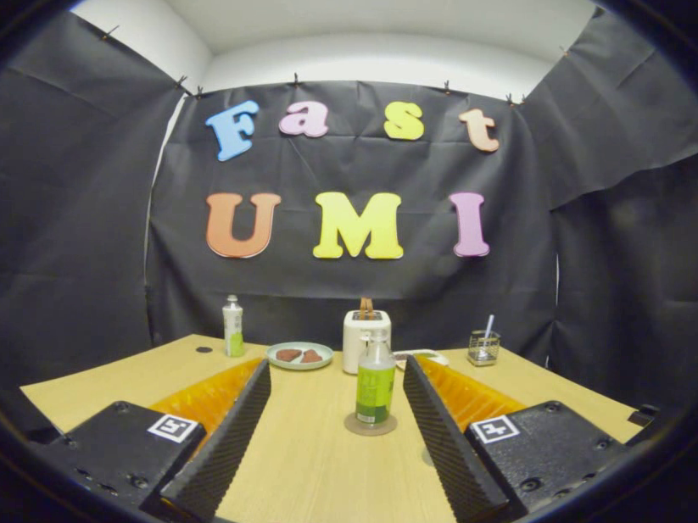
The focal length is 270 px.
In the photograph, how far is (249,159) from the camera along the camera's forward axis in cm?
98.0

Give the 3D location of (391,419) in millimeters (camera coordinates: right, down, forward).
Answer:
(74, 311, 389)

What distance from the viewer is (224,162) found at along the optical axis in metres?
0.971

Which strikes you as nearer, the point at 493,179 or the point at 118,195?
the point at 118,195

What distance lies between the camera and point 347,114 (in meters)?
1.012

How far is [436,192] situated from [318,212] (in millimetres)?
464

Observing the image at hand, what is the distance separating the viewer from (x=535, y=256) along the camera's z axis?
0.959 meters

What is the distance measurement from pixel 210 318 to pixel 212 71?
150.6cm

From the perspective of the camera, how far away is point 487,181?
3.260 ft

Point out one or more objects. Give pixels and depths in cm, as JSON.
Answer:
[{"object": "pale wooden table", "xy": [148, 379], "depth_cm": 40.3}, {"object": "coaster", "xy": [371, 425], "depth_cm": 35.8}, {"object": "bottle", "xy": [376, 383], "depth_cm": 36.8}]

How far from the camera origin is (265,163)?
3.229 feet

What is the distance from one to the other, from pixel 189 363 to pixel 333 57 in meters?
1.647

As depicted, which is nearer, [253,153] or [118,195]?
[118,195]

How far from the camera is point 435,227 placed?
987 mm

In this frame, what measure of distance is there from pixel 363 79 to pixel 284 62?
456 mm

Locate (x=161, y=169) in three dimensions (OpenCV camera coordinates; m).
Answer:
(-0.773, -0.431, 0.867)

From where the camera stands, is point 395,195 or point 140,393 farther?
point 395,195

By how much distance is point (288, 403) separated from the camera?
17.45 inches
